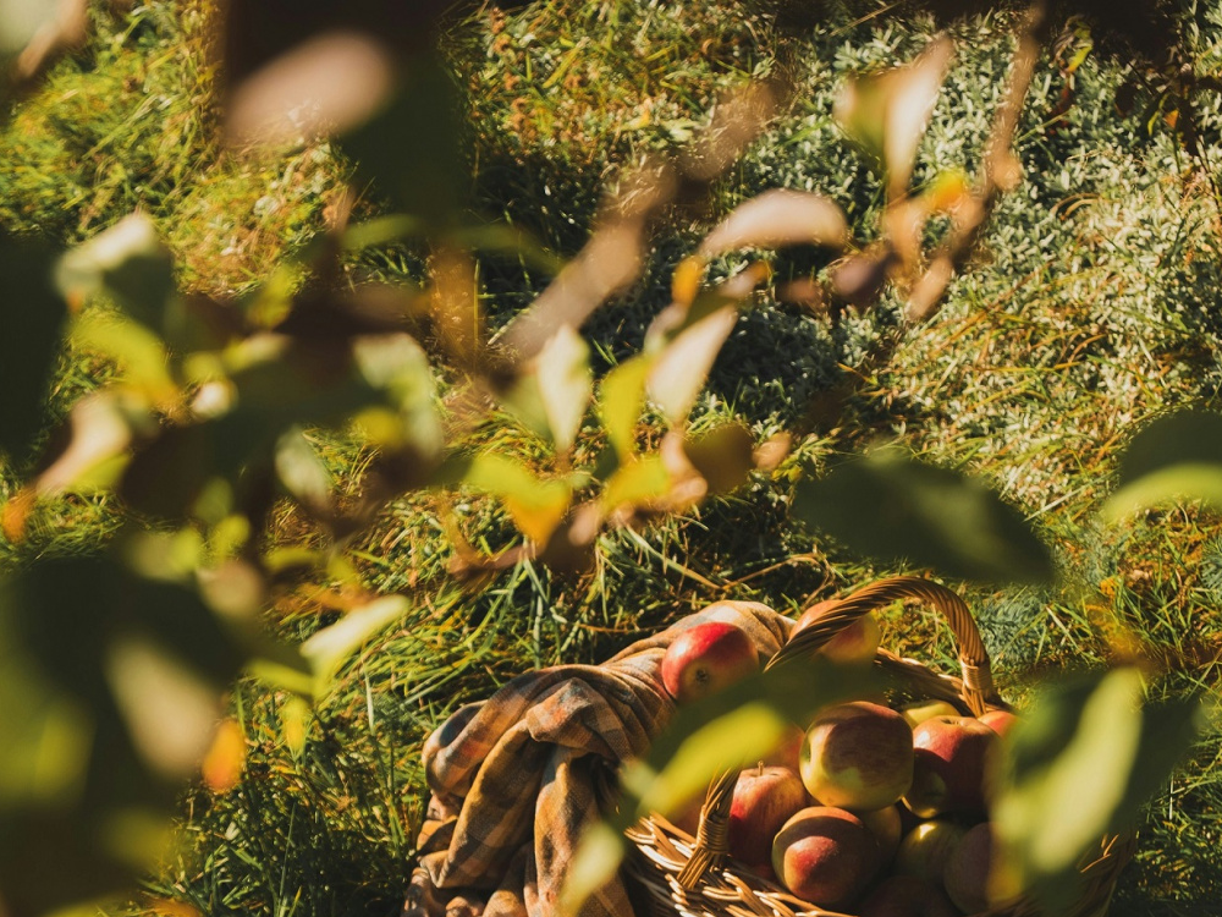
Of the two, the plaid blanket and point (1220, 132), the one nearest the camera is the plaid blanket.
The red apple at pixel (857, 757) has a depth from the camera of one hundred fifty-one centimetres.
The distance between the lens and point (897, 489) is sixty centimetres.
Point (1055, 819) lies at roughly fifty-seven centimetres from the camera.
From where the picture was taken, point (1152, 199) is about two hundred twelve centimetres away.
Measured point to point, the red apple at pixel (857, 757) and the plaid blanket at pixel (504, 899) are thirty-five centimetres apart.
